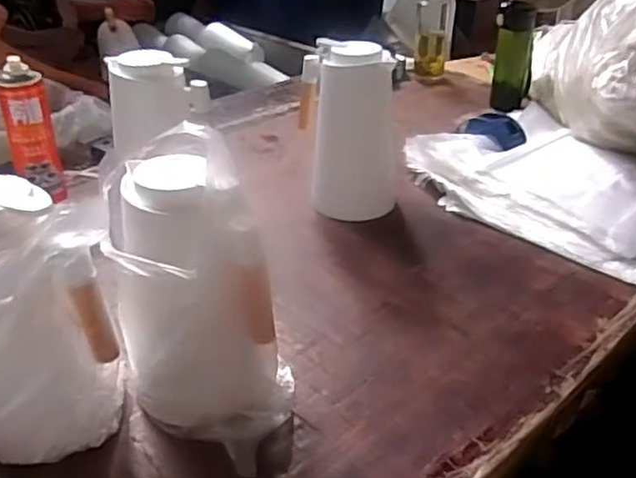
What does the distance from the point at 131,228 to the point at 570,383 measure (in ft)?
1.553

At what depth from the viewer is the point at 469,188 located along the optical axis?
3.344ft

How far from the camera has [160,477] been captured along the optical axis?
0.594 metres

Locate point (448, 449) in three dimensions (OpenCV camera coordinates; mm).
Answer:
(123, 197, 619)

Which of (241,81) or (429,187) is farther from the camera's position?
(241,81)

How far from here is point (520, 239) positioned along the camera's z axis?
0.944 meters

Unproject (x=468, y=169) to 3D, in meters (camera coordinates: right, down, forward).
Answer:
(0.240, -0.110, 1.051)

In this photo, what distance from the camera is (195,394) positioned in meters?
0.614

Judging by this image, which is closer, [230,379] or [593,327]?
[230,379]

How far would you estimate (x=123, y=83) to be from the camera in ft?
2.787

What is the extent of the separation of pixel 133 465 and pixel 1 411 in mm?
124

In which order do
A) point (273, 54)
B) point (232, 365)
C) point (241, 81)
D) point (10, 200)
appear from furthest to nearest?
1. point (273, 54)
2. point (241, 81)
3. point (232, 365)
4. point (10, 200)

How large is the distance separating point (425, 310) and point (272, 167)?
0.449m

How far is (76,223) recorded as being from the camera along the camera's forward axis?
1.723ft

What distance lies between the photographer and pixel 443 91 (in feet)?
4.766

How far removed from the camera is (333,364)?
71.3 cm

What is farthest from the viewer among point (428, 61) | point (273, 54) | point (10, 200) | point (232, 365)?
point (273, 54)

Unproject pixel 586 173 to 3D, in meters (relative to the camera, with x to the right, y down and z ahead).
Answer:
(0.433, -0.106, 1.061)

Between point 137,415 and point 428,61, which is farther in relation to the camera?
point 428,61

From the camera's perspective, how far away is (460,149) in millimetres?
1077

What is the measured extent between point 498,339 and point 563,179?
0.399m

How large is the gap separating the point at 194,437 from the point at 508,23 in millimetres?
1041

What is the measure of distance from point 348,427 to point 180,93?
1.603ft
